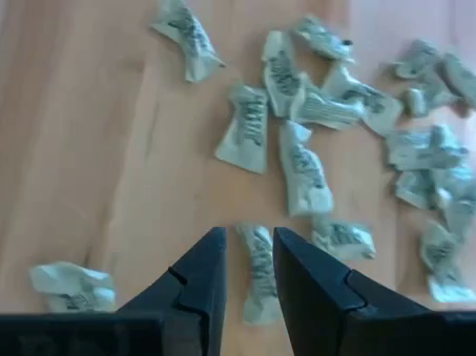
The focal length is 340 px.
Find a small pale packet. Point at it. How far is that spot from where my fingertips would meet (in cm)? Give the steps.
Where the fingertips would meet: pixel (257, 245), depth ≈ 10.9 cm
Small pale packet: pixel (76, 288), depth ≈ 15.9 cm
Ahead = object depth - fingertip depth = 15.9 - 10.9 = 5.0 cm
Right of the fingertips ≈ -7.9 cm
Down from the fingertips ≈ 2.8 cm
Straight-line distance = √(ahead² + right² + down²) = √(5.0² + (-7.9)² + 2.8²) = 9.8 cm
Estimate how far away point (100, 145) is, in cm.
18.0
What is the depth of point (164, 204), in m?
0.18
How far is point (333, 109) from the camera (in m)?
0.21
